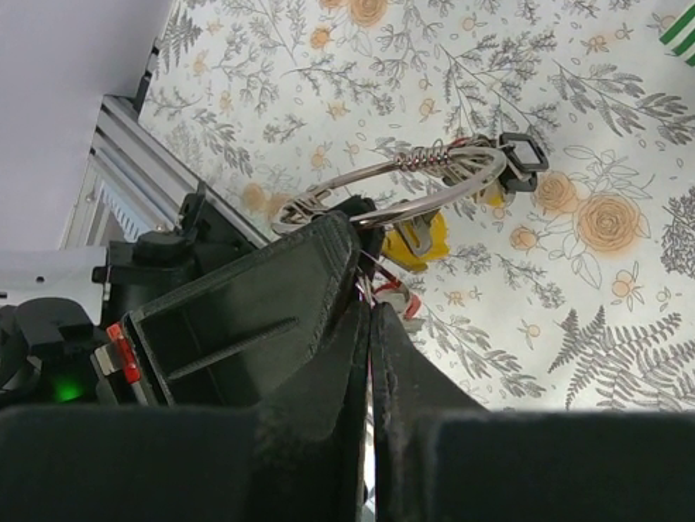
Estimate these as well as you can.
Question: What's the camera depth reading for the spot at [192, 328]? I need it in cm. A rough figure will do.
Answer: about 19 cm

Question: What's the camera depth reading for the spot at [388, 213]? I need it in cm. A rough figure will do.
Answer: about 16 cm

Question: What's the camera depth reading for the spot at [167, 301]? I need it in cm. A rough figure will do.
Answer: about 18 cm

